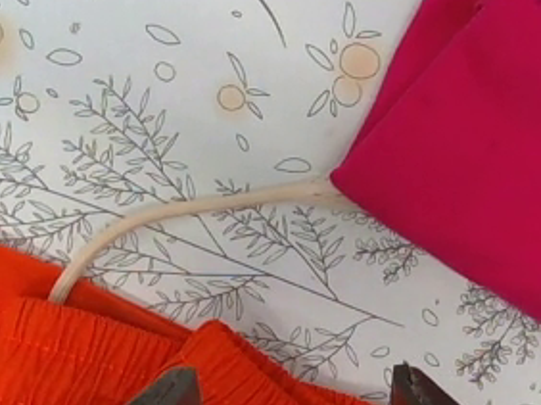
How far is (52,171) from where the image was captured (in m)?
0.251

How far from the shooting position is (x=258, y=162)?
25.0 centimetres

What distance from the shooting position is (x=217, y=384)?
22.6 centimetres

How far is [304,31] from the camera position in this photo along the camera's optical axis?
245 mm

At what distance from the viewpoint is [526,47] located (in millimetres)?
215

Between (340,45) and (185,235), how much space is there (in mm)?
79

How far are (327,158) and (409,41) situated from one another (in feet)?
0.146

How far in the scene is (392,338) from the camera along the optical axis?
0.255 metres

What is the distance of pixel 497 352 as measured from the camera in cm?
25.5

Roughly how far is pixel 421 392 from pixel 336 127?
137 millimetres

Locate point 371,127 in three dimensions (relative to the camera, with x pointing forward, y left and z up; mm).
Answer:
(241, -32, 23)

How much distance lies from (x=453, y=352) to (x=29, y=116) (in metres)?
0.161

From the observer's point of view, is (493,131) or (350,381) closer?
(493,131)

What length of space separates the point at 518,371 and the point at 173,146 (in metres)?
0.141

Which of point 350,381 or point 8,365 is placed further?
point 350,381

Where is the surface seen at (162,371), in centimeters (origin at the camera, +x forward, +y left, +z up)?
(23.1, 3.4, -5.3)

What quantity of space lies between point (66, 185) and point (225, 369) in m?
0.081

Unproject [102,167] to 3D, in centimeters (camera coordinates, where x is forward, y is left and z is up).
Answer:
(25.1, 5.5, 1.1)

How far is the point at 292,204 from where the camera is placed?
25.1cm

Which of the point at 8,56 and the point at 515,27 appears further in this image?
the point at 8,56

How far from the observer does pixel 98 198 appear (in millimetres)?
252
